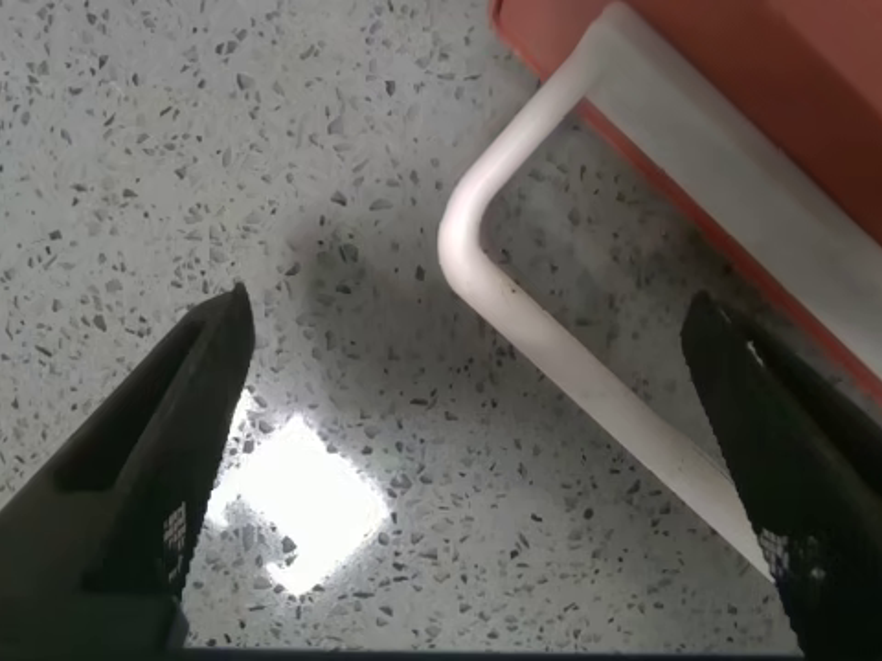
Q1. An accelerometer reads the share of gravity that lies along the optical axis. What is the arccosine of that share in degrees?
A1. 5°

